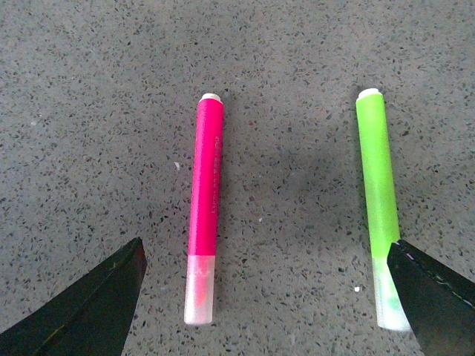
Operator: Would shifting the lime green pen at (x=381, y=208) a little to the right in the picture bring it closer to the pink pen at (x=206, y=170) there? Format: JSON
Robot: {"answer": "no"}
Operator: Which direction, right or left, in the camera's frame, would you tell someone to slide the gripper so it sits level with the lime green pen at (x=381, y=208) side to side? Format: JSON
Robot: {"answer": "right"}
